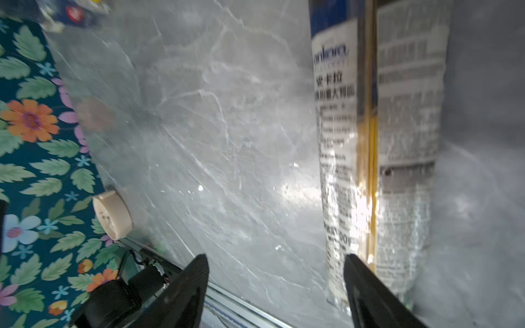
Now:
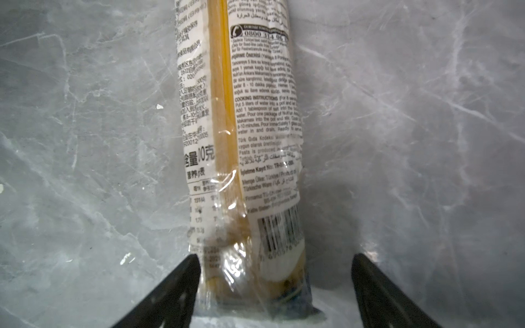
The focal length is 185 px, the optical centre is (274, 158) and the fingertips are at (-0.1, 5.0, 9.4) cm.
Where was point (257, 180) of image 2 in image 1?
[388, 273]
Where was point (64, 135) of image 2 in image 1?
[231, 168]
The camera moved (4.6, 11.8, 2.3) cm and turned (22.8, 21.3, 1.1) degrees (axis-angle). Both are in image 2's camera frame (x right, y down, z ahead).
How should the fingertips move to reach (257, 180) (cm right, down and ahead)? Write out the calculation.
In image 1: (388, 273)
Lens distortion: small
Without the rotation = (388, 273) rotated by (-22.8, -21.3, -1.1) degrees = (336, 375)
Disparity in y = 375 - 180 = 195 px
Pixels from centre = 375 - 158 = 217 px
Depth = (focal length · move down - pixels from centre · move ahead) / disparity = (185 · 11.8 - 217 · 2.3) / 195 = (2183 - 499.1) / 195 = 1683.9 / 195 = 8.6 cm
Right of the camera = (x - centre x) · depth / focal length = (257 - 274) · 8.6 / 185 = -0.8 cm
Down from the camera = (y - centre y) · depth / focal length = (180 - 158) · 8.6 / 185 = 1.0 cm
From the fingertips = (right, down, depth) - fingertips = (-0.8, 1.0, 8.6) - (-0.1, 5.0, 9.4) = (-0.7, -4.0, -0.8) cm
Is that point where the fingertips would close? no
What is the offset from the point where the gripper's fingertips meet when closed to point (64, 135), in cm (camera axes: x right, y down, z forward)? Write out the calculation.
In image 1: (231, 168)
Lens distortion: small
Without the rotation = (231, 168) rotated by (-22.8, -21.3, -1.1) degrees = (136, 261)
Disparity in y = 261 - 135 = 126 px
Pixels from centre = 261 - 158 = 103 px
Depth = (focal length · move down - pixels from centre · move ahead) / disparity = (185 · 11.8 - 103 · 2.3) / 126 = (2183 - 236.9) / 126 = 1946.1 / 126 = 15.4 cm
Right of the camera ≈ -17.7 cm
Down from the camera ≈ -1.8 cm
From the fingertips = (right, down, depth) - fingertips = (-17.7, -1.8, 15.4) - (-0.1, 5.0, 9.4) = (-17.6, -6.8, 6.0) cm
Is that point where the fingertips would close? no
